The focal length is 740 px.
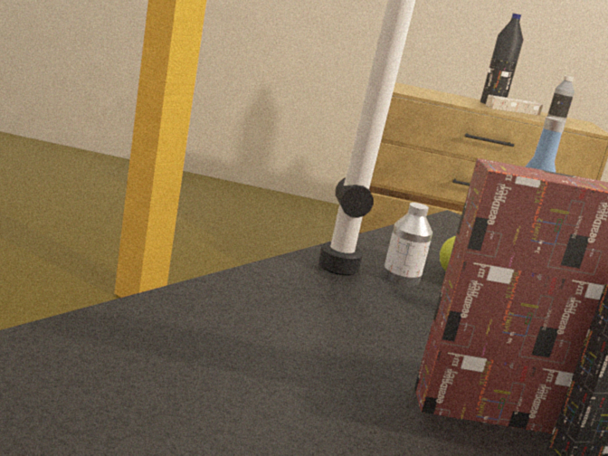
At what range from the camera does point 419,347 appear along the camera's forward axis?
3.264ft

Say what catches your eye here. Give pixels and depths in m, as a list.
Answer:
- box [524, 292]: 0.793 m
- bottle [408, 247]: 1.177 m

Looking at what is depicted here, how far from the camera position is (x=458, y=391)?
83.2 cm

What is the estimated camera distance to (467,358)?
819 mm

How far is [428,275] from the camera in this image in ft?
4.135

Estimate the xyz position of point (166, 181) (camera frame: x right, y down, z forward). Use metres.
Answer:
(-0.421, -0.143, 2.273)

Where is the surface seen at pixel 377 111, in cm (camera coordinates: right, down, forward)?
(11.1, -17.4, 111.2)

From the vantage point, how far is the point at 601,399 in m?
0.773

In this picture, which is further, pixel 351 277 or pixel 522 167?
pixel 351 277

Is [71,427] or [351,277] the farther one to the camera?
[351,277]

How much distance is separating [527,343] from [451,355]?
0.084 meters

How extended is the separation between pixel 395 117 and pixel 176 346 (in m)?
1.693

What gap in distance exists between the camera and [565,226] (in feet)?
2.524

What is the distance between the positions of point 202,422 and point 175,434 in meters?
0.036

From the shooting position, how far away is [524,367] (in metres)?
0.823

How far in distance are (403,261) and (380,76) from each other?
0.970ft

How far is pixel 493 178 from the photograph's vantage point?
0.752 meters
